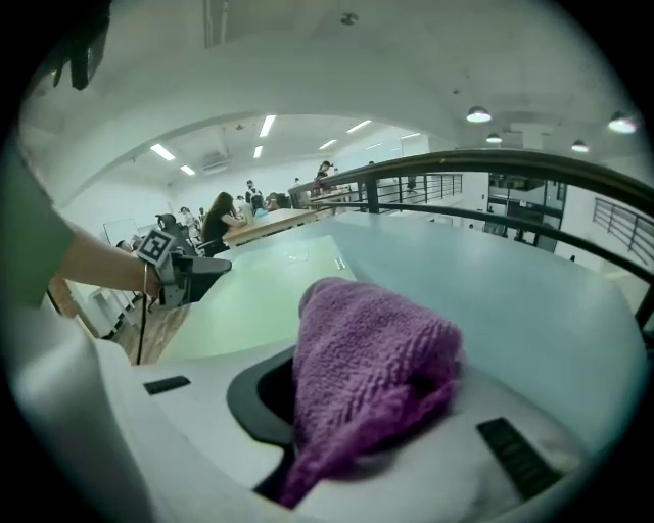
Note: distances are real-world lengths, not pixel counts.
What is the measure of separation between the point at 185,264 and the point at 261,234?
0.99 meters

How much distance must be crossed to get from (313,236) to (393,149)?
240.89 inches

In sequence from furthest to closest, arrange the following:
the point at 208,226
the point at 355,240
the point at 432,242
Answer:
the point at 208,226
the point at 355,240
the point at 432,242

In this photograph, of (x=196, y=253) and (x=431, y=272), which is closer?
(x=431, y=272)

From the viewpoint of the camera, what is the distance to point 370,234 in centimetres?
50.1

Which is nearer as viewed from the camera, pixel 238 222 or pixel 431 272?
pixel 431 272

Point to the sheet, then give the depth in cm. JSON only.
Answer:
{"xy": [255, 290], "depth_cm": 20.4}

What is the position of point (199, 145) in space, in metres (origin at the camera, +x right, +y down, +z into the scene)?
(-4.077, -3.643, 3.435)

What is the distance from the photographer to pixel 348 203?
1.09 meters

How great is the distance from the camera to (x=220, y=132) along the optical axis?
128.59 inches

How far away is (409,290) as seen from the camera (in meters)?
0.22

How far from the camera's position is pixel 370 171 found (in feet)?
2.54

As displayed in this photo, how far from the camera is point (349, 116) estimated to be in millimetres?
2268

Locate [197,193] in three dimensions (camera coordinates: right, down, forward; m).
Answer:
(-5.121, -2.592, 4.811)

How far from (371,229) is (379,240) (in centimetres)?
13.2

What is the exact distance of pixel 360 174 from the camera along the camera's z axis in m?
0.85

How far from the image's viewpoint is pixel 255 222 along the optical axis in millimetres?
1494

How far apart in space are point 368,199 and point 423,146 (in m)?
5.27
